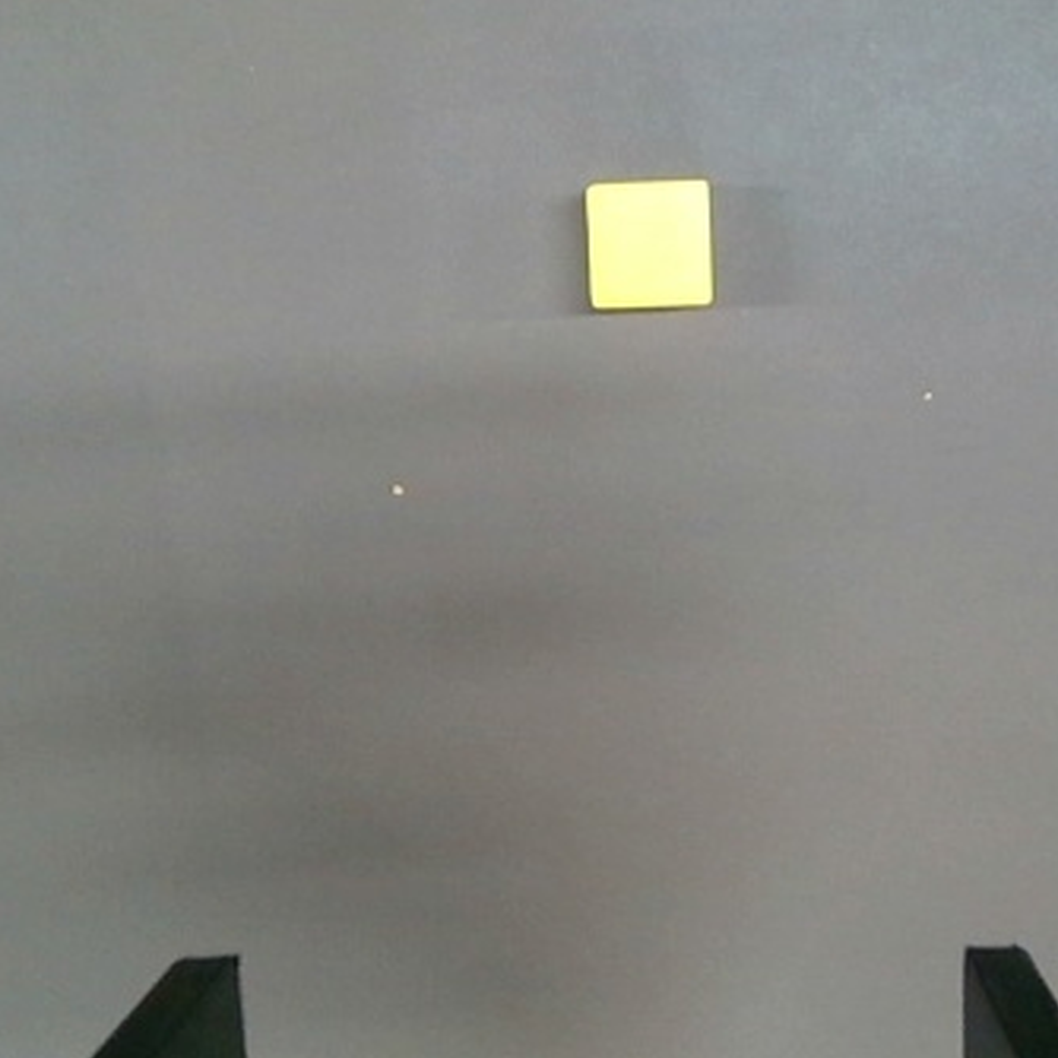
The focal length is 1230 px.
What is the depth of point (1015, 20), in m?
0.513
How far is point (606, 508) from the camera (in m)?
0.567
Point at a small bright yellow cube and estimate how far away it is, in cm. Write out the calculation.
Position in the image: (647, 223)
Opposite edges: (649, 182), (649, 308)
Apparent span = 308 - 182 = 126 px
Actual span ≈ 5.1 cm
Distance from the camera = focal length · actual span / apparent span = 1230 · 5.1 / 126 = 49.8 cm
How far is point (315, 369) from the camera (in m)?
0.554
